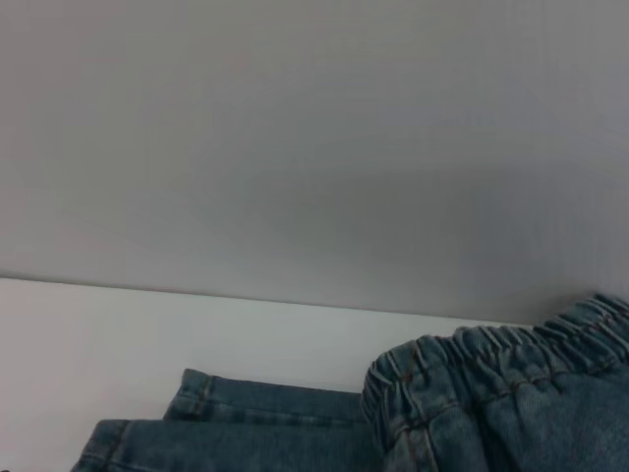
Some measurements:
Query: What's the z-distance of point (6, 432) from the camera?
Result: Maybe 389 millimeters.
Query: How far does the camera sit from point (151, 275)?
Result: I'd say 432 millimeters.
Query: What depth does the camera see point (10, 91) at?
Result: That's 331 millimeters.
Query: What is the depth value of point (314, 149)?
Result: 290 millimeters, roughly.
